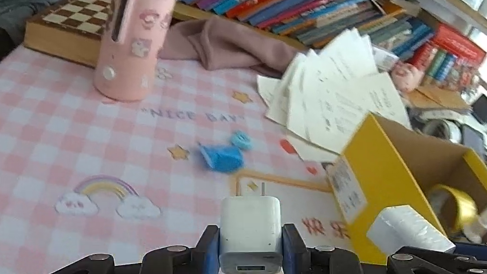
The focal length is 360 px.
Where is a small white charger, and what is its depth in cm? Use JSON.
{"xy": [251, 231], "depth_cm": 13.0}
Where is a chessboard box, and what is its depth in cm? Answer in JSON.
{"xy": [70, 23], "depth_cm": 47.5}
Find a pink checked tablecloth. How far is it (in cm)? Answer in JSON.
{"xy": [15, 152], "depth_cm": 31.8}
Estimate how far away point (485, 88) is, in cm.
92.1
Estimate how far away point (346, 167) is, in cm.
46.0
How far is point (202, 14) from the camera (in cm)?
73.1
